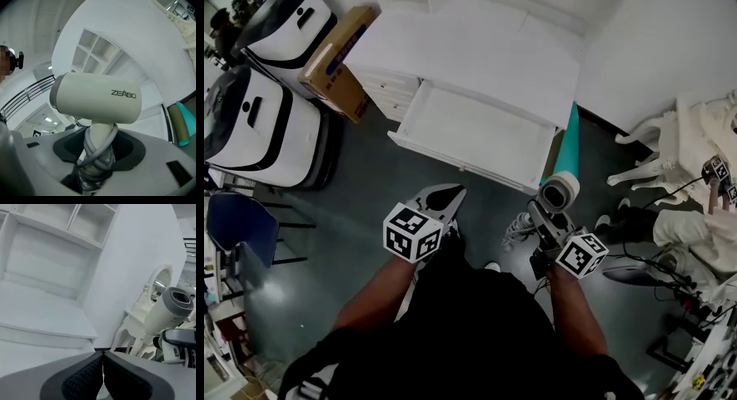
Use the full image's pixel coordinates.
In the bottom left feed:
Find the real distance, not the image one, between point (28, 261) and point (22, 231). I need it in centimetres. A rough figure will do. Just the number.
26
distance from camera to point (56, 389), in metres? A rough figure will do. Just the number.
0.05
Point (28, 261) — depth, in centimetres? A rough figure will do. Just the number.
81
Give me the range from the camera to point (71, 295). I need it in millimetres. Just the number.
1061
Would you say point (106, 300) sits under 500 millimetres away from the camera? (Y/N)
N
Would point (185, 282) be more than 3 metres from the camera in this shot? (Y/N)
Y
